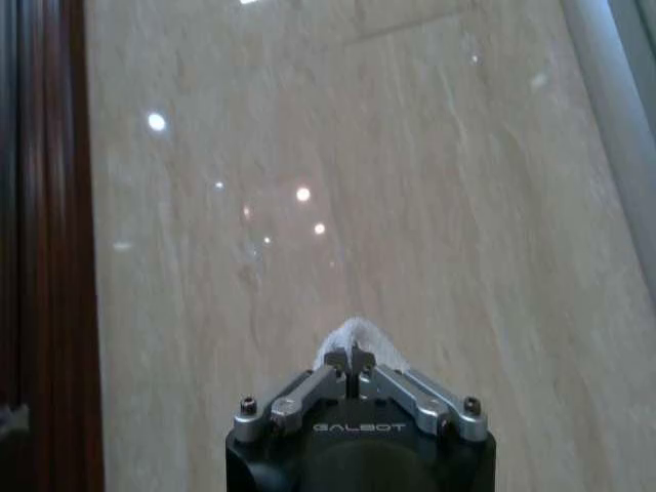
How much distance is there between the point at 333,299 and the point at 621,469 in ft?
0.853

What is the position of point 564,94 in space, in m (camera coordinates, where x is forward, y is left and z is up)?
(0.320, -0.228, 0.116)

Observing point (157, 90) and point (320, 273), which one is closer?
point (320, 273)

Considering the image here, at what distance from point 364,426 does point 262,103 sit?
28.8 cm

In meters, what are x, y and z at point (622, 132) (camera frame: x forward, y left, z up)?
(0.295, -0.262, 0.081)

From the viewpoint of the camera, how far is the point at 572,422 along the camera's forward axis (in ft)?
0.909

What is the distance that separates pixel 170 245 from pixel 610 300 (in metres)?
0.411

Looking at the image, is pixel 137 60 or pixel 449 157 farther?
pixel 137 60

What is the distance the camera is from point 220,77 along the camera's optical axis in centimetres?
35.6

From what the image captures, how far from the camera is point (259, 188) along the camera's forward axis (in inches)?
13.03

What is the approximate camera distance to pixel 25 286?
1.030ft

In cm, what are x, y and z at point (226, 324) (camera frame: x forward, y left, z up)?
(31.2, 10.0, -5.1)

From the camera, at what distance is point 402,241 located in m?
0.311

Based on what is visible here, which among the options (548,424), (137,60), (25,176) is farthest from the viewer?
(137,60)

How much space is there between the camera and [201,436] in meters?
0.298

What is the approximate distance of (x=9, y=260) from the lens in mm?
315

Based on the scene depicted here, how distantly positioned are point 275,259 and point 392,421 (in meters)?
0.206

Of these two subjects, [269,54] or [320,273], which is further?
[269,54]

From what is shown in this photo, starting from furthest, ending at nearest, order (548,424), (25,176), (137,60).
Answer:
(137,60), (25,176), (548,424)

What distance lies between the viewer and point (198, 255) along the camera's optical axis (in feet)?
1.065

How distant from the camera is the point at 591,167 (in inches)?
12.08

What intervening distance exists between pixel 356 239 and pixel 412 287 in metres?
0.062

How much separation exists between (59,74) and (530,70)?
0.490m
